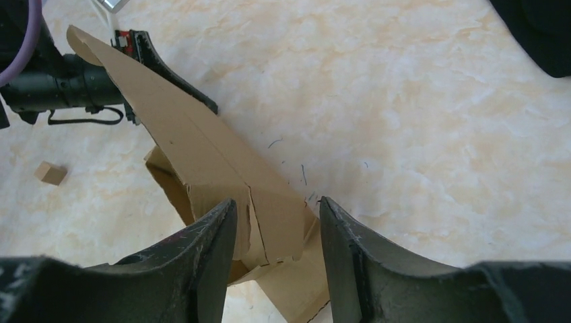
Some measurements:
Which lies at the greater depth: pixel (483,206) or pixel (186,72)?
pixel (186,72)

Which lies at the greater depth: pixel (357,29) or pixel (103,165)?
pixel (103,165)

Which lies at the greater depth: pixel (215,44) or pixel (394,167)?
pixel (215,44)

